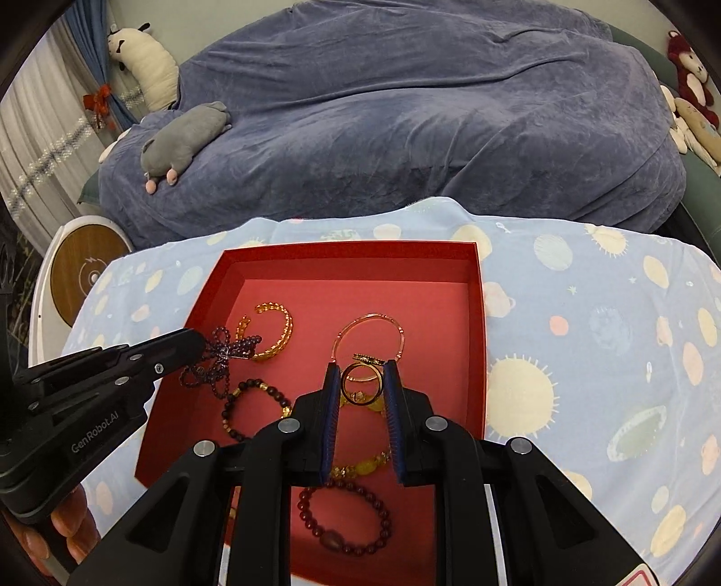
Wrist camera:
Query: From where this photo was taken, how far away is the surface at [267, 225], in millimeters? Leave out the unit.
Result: 342
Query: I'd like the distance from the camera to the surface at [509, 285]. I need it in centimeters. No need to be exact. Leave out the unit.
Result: 22
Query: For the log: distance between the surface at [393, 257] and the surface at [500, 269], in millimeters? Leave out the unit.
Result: 103
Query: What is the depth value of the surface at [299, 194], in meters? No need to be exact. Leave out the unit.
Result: 0.72
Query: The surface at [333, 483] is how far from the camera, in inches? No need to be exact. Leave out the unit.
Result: 6
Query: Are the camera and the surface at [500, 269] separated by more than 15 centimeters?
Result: yes
